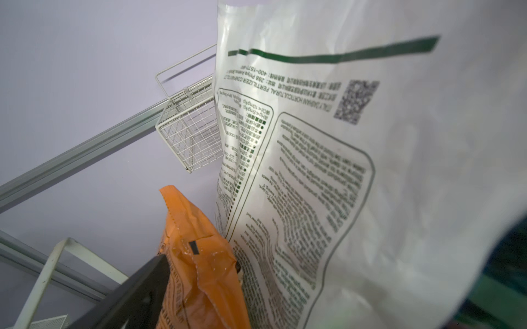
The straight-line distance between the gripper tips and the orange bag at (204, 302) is 4.2 centimeters.
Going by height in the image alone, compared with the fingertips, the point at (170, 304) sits lower.
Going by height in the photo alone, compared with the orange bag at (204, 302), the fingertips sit higher.
